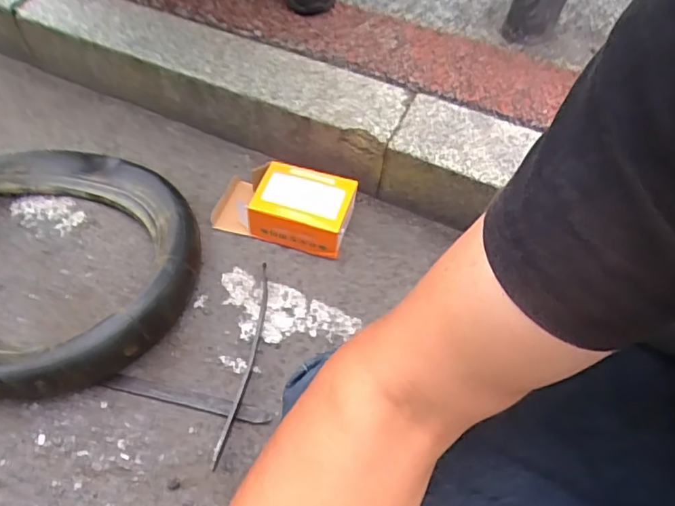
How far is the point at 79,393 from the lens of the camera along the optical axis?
2.130ft

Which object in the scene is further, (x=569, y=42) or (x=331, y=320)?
(x=569, y=42)

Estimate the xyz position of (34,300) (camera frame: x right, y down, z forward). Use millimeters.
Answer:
(-427, 68, 728)

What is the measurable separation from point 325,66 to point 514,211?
675 mm

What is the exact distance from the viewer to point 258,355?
0.69 metres

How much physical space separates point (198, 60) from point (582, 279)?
77.5 centimetres

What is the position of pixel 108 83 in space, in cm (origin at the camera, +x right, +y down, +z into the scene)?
(-41.7, -30.9, 95.4)

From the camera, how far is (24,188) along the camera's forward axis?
803 mm

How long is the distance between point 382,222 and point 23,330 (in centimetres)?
54.2

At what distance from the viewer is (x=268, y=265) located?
77.9 centimetres

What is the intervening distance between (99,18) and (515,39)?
0.69 m

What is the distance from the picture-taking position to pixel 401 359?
0.890ft

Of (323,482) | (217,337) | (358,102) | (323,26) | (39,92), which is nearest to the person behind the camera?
(323,482)

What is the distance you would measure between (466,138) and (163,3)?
1.871ft

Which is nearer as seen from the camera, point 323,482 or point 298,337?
point 323,482

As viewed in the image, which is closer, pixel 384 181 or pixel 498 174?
pixel 498 174

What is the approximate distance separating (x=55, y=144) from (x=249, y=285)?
1.549 feet

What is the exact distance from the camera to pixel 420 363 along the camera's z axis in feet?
0.87

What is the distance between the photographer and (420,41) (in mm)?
874

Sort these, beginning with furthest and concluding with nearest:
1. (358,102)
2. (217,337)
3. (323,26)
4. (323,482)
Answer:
(323,26), (358,102), (217,337), (323,482)

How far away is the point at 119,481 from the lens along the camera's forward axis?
593 millimetres

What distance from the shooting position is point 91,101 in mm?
991

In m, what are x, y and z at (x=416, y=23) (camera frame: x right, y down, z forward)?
(0.132, -0.385, 0.915)
